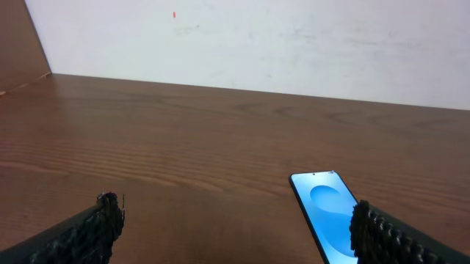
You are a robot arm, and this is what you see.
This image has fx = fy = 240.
Operator: For the next grasp on the phone, shift left or shift right?
A. right
B. left
Robot: A.
Operator: What is the forward (approach-axis) distance from the jaw tips to the phone?
A. 7.9 centimetres
B. 1.8 centimetres
C. 3.8 centimetres
D. 16.5 centimetres
Robot: D.
